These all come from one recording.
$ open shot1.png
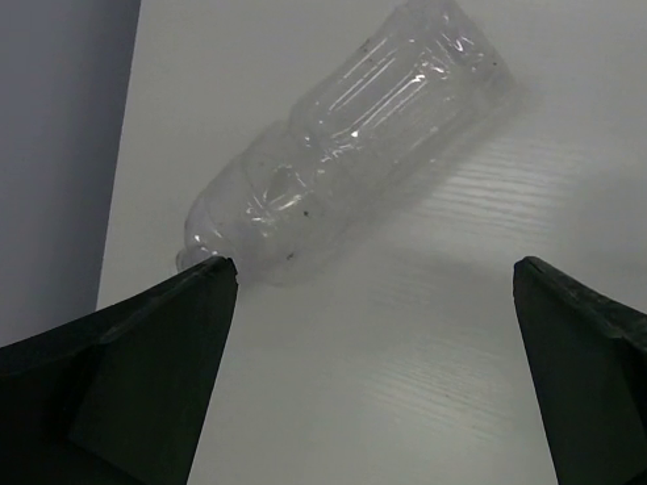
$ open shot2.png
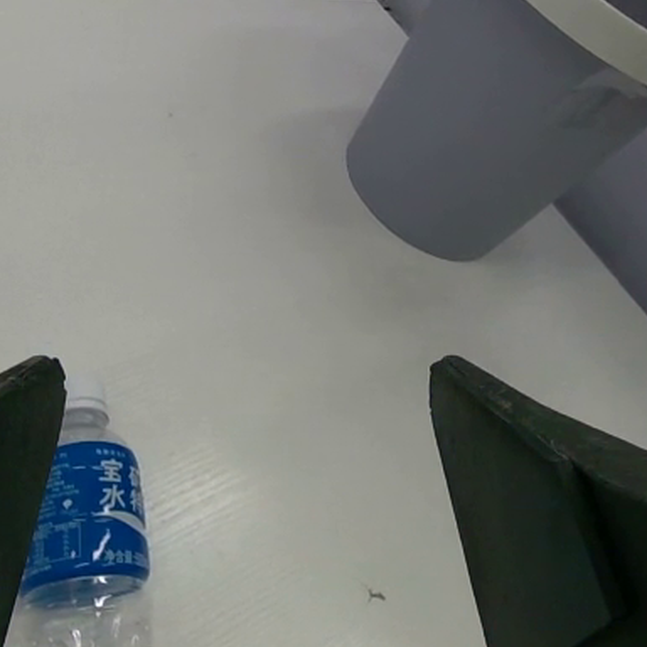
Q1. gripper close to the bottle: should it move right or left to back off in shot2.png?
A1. right

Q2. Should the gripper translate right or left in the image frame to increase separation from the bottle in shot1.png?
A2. left

